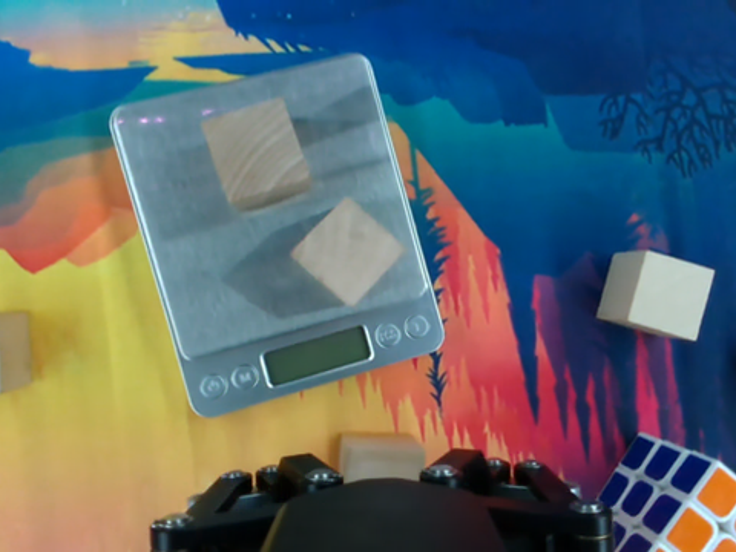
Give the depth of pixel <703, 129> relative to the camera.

12.3 in

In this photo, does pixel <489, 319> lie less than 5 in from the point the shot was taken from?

no

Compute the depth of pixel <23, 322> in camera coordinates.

10.8 in

